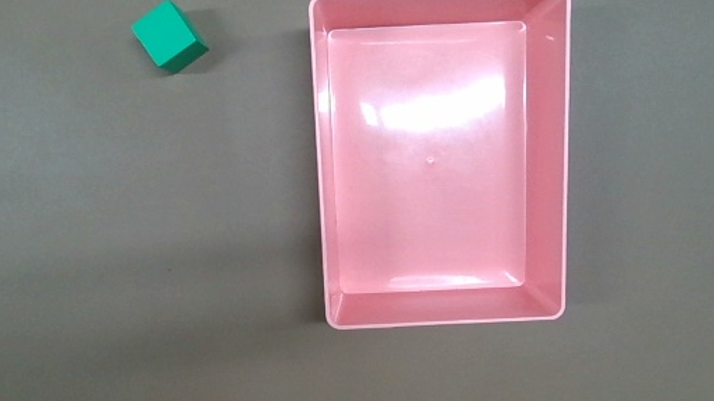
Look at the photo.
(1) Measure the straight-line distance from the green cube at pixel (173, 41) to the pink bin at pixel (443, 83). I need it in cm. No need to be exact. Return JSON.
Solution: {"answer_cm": 29}
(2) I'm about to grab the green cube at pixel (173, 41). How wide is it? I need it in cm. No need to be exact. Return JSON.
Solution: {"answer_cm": 5}
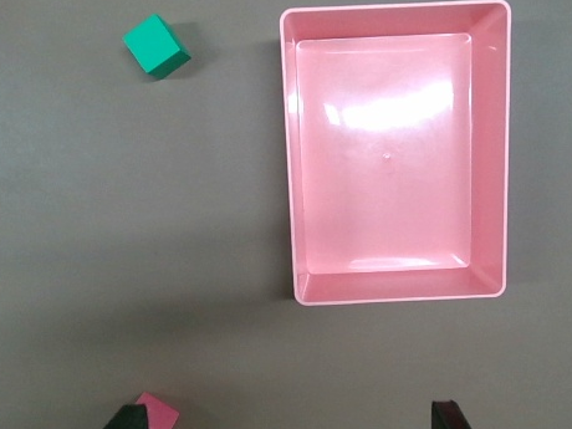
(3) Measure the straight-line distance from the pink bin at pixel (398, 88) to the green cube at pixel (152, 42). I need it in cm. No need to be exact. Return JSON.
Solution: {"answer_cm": 30}
